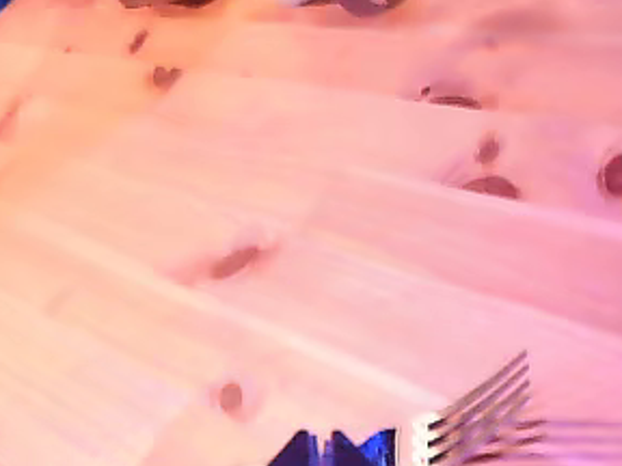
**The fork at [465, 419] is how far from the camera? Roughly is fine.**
Its depth is about 36 centimeters.

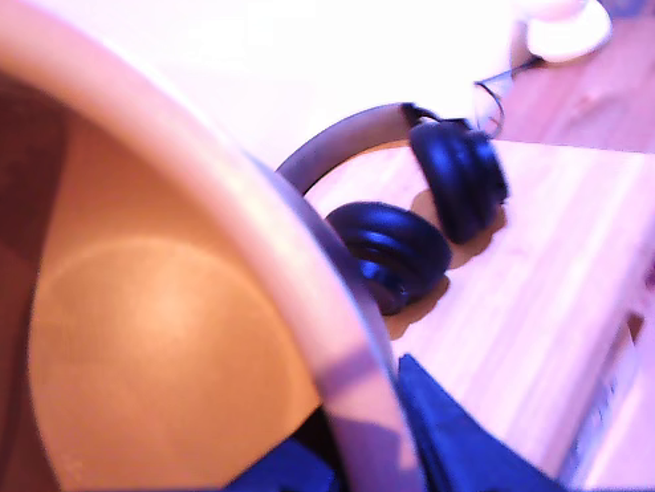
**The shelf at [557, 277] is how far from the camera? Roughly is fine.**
Its depth is about 31 centimeters.

